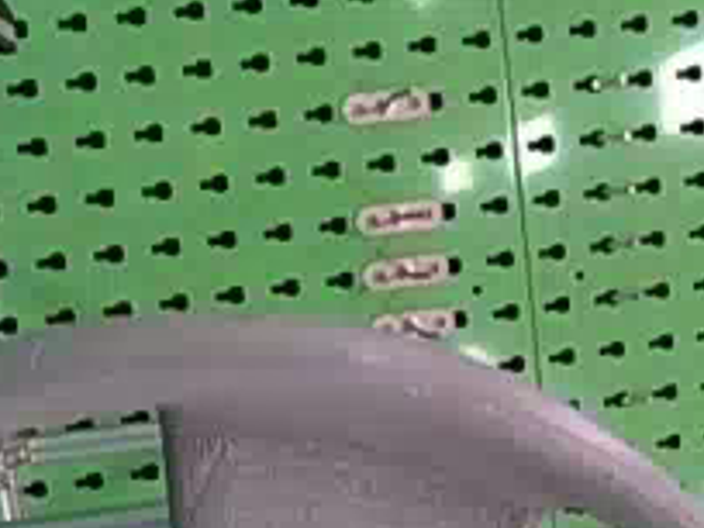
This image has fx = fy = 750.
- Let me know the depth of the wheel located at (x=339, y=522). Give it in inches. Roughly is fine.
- Somewhere near 6 in.
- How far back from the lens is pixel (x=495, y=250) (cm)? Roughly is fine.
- 69 cm from the camera.
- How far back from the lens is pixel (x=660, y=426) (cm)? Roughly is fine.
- Roughly 71 cm.
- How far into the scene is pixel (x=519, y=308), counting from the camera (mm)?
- Depth: 695 mm.
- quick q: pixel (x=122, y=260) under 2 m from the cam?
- Yes
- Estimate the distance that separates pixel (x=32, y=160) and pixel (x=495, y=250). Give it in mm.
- Around 416 mm, point to point.
